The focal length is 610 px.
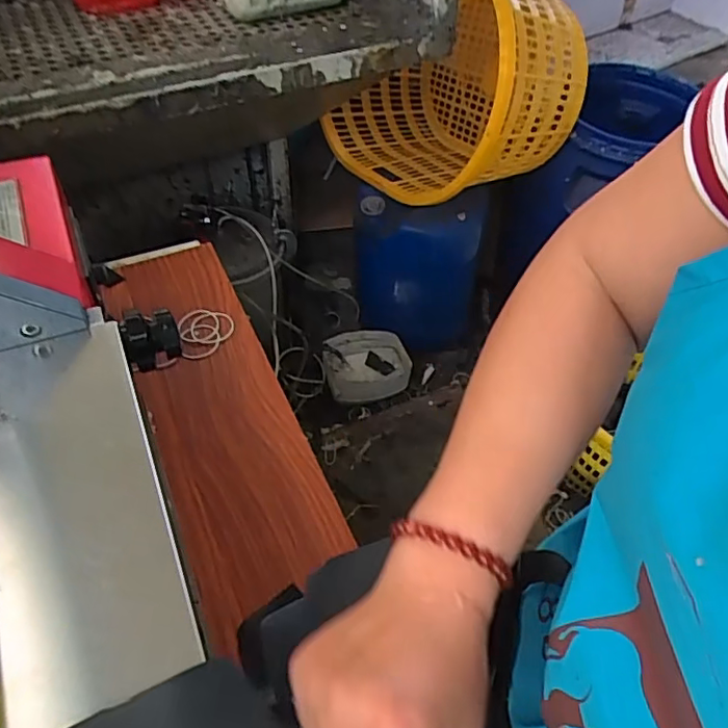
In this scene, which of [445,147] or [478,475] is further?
[445,147]

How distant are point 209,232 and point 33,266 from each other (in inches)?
33.75

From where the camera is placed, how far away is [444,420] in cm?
140.1

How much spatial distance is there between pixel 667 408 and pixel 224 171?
1.421 m

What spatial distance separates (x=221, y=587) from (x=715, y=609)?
41.5 cm

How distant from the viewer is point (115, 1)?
94.4cm

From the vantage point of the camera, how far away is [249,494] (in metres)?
0.553

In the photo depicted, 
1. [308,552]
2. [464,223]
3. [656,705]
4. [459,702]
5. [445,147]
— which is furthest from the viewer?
[445,147]

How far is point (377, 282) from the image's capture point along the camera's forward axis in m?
1.408

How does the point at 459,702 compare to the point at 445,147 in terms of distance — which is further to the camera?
the point at 445,147

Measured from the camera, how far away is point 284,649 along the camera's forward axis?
0.434 metres

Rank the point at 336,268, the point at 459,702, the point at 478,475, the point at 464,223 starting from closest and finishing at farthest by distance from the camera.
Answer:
1. the point at 459,702
2. the point at 478,475
3. the point at 464,223
4. the point at 336,268

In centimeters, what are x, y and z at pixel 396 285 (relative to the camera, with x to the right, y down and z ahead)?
(7.6, -18.1, 140.0)

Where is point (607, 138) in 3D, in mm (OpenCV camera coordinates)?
(480, -444, 1195)

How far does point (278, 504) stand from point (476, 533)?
0.943 ft

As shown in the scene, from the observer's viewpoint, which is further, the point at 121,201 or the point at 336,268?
the point at 336,268

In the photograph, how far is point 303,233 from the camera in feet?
5.530

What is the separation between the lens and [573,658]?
0.824ft

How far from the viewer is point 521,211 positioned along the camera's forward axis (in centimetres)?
144.0

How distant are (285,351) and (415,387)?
13.20 inches

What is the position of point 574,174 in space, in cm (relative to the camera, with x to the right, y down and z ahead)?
(43.5, -39.2, 125.3)

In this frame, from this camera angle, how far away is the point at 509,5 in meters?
0.956

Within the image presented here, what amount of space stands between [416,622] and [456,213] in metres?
1.093
